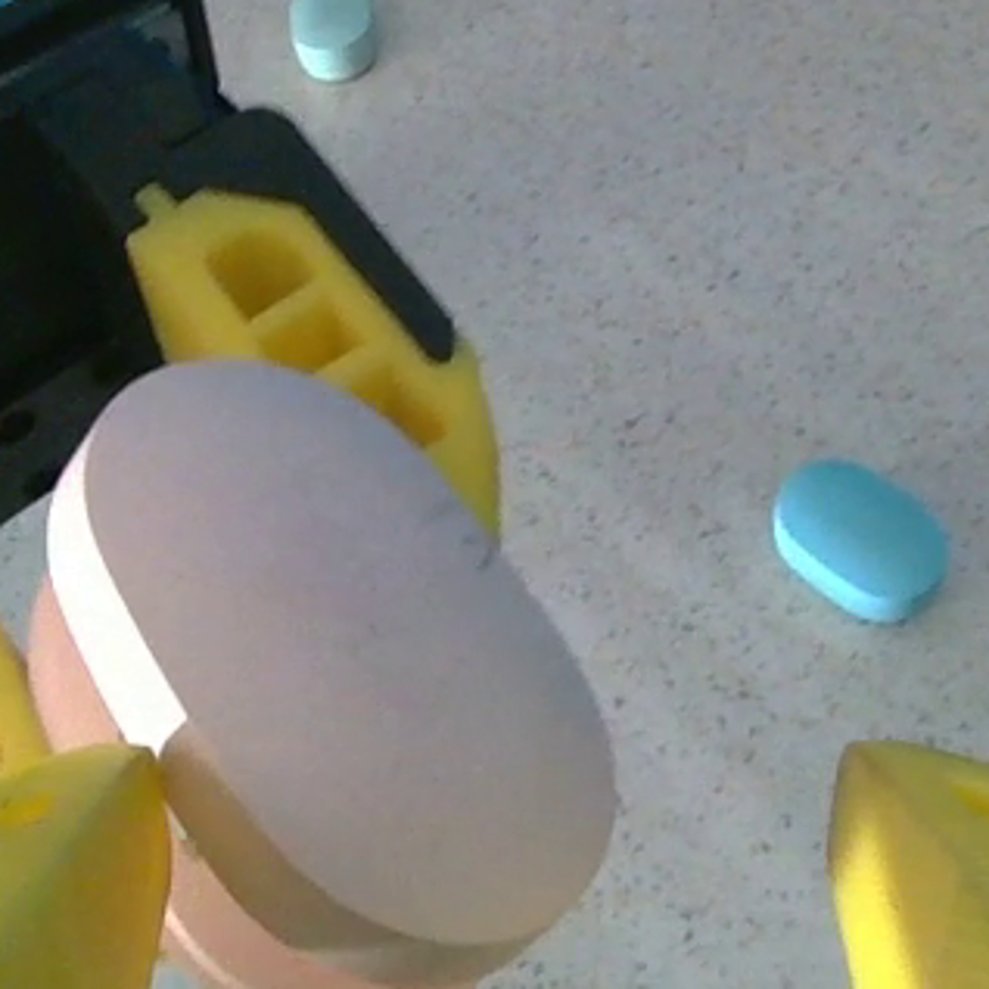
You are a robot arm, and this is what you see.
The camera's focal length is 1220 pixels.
Judged by distance to the camera, the blue oval case at (859, 539) versus the pale green oval case at (331, 26) is closer.
The pale green oval case at (331, 26) is the target; the vertical direction the pink charging case at (259, 903) needs to travel in the image is up.
Left/right direction to push the blue oval case at (859, 539) to the pink charging case at (259, 903): left.
The blue oval case at (859, 539), compared to the pale green oval case at (331, 26), appears on the right side in the image.
